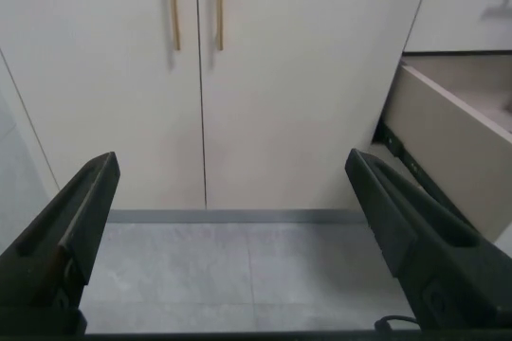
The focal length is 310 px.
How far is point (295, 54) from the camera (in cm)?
61.6
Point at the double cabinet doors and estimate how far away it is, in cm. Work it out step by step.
Position in the image: (288, 104)
Edge pixels: (25, 104), (382, 104)
Size in the image = 382 - 25 = 357 px
Real size ≈ 80.3 cm
Depth = focal length × real size / size in the image = 310 × 80.3 / 357 = 69.7 cm
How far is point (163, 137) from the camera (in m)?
0.744
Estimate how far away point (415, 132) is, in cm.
61.3
